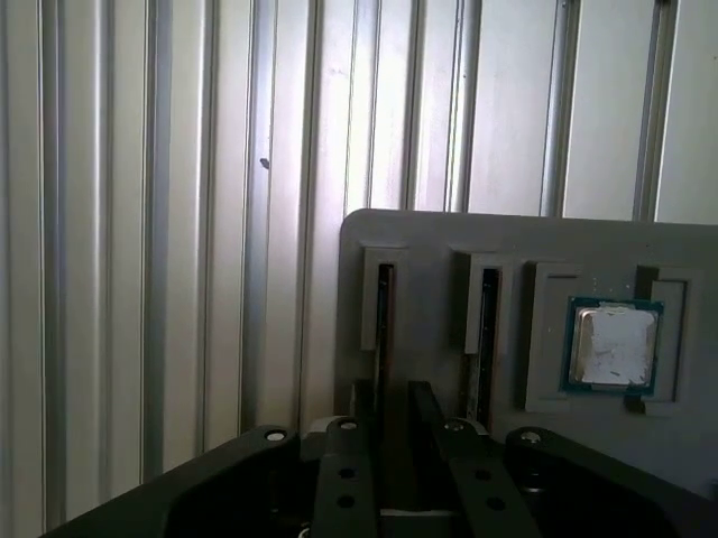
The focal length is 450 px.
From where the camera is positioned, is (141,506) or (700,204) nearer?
(141,506)

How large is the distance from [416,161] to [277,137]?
56 millimetres

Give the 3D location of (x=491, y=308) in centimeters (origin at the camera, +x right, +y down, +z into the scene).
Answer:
(4.7, 1.2, 15.8)

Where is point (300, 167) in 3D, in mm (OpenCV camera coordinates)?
(-24, -43, 177)

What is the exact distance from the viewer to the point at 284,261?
0.180 meters

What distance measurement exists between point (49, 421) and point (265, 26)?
0.607 feet

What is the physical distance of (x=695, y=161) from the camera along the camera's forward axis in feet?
0.591

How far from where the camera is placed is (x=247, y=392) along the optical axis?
0.607 ft

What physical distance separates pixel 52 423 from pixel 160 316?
0.216ft

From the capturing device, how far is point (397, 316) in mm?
169

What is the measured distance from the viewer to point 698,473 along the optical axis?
0.183 m

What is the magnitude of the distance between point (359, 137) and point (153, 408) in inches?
5.56

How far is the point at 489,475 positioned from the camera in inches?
3.52

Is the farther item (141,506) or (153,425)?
(153,425)

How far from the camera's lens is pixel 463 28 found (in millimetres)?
174

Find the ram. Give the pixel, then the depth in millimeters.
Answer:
(383, 315), 167 millimeters

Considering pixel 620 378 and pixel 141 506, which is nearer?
pixel 141 506

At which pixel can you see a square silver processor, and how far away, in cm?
(614, 345), 16.6 cm

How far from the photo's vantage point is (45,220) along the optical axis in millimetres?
176
